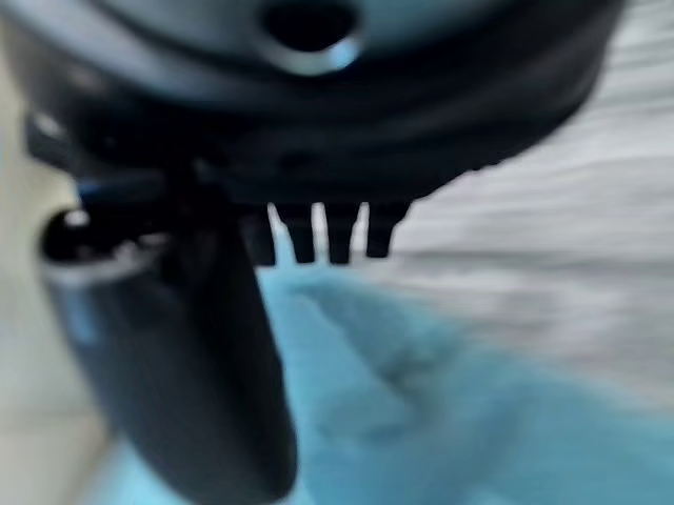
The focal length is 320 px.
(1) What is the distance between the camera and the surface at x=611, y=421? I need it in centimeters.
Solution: 17.8 centimeters
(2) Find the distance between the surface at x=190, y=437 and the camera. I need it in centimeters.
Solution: 6.6 centimeters
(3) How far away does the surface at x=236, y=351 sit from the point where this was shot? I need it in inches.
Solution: 2.5 inches
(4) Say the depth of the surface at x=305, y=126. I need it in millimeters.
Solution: 49 millimeters
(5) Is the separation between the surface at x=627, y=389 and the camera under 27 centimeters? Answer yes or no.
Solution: yes
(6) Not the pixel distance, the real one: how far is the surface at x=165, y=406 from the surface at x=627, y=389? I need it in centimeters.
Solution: 24.0 centimeters
